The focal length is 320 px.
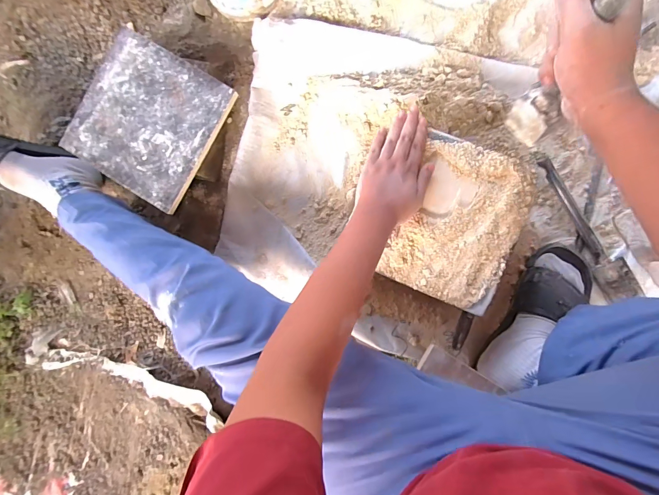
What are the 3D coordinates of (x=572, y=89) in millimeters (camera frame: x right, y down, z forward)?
(234, -153, 314)

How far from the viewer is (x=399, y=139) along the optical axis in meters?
0.498

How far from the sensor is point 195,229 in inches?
28.11

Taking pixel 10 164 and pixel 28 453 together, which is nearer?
pixel 10 164

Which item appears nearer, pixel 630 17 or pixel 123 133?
pixel 630 17

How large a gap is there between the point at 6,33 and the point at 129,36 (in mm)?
505

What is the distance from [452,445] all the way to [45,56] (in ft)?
3.695

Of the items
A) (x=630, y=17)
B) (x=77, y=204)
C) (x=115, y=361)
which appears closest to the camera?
(x=630, y=17)

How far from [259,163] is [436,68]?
0.384 meters

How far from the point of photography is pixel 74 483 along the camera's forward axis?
68.8 centimetres

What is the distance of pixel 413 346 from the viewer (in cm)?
59.6

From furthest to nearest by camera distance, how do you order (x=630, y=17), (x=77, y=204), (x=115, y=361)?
(x=115, y=361) > (x=77, y=204) > (x=630, y=17)

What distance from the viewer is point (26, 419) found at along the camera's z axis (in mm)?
702

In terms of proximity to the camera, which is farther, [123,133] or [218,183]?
[218,183]

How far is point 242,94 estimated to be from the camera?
691 millimetres

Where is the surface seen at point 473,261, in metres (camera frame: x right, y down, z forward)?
(0.217, 0.022, 0.490)

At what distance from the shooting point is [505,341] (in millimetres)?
540

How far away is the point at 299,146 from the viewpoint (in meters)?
0.663

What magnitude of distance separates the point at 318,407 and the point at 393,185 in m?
0.312

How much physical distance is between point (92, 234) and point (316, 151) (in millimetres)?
432

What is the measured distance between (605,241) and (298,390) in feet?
2.007

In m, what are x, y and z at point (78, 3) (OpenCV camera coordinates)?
(-0.557, -0.539, 0.720)

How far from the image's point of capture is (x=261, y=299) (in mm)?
486
